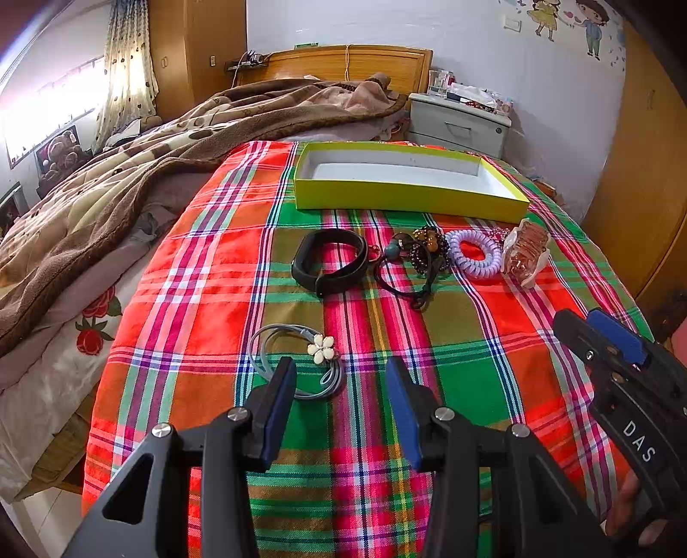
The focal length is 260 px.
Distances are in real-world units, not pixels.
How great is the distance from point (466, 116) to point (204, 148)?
866mm

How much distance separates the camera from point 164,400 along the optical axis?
0.12 meters

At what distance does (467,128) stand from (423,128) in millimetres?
177

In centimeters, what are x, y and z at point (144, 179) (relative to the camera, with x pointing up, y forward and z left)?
(20.8, 34.4, 35.2)

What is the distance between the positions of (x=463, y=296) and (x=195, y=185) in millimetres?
504

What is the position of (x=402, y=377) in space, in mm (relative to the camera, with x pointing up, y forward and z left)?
(-33, 101, -25)

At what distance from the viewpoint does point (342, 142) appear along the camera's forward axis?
337 millimetres

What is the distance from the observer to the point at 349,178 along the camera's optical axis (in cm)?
31.3

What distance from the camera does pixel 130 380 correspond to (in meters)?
0.13

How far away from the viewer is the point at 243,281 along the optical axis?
0.629ft

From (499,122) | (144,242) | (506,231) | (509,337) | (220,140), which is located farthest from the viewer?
(499,122)

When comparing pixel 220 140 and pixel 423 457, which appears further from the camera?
pixel 220 140

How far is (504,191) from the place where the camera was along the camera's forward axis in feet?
0.97

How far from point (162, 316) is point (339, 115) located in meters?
0.73

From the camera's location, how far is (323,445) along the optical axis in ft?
0.38

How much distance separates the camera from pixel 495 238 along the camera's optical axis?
0.24m

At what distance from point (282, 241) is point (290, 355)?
0.11 metres

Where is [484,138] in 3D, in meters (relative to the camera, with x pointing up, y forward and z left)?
(0.578, 0.739, -0.535)

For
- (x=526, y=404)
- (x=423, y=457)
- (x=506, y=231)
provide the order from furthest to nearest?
(x=506, y=231)
(x=526, y=404)
(x=423, y=457)

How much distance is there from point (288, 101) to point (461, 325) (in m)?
1.18

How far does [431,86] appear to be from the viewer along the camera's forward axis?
29.14 inches

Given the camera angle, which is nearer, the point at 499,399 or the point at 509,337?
the point at 499,399

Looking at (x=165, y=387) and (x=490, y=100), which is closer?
(x=165, y=387)
